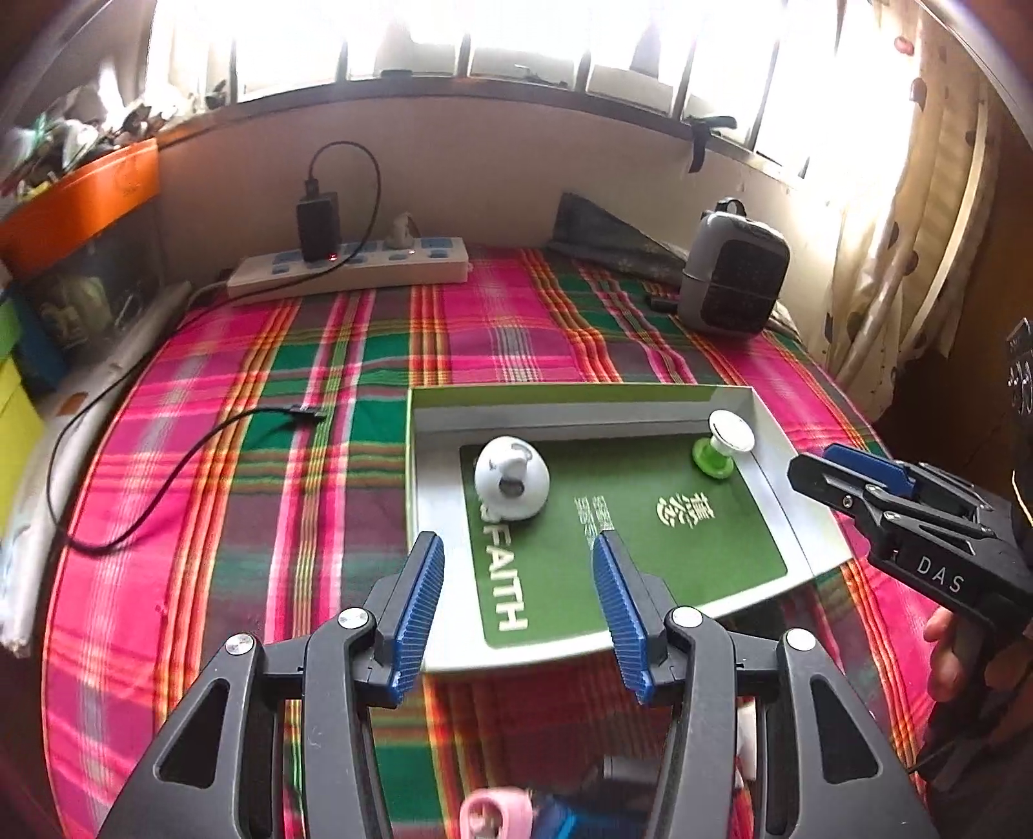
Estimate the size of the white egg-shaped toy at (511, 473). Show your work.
Real size ≈ 4.4 cm
Edge pixels: (510, 436), (514, 520)
Apparent size = √((514 − 510)² + (520 − 436)²) = 84 px
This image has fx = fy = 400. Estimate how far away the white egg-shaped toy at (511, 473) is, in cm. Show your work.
Depth = focal length × real size ÷ apparent size = 400 × 4.4 ÷ 84 = 21.0 cm
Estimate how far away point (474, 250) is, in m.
0.444
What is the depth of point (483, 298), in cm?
36.0
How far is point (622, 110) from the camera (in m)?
0.349
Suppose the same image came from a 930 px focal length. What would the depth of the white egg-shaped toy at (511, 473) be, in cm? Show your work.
Depth = focal length × real size ÷ apparent size = 930 × 4.4 ÷ 84 = 48.7 cm
